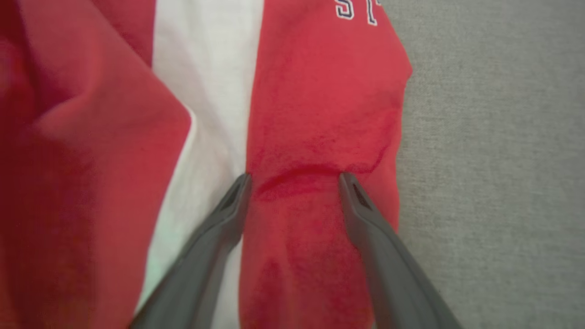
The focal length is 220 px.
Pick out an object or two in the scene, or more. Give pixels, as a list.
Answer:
- garment [320, 114]

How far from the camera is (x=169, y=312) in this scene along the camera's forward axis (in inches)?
2.19

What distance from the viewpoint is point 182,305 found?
0.189ft

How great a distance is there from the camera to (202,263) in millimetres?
68
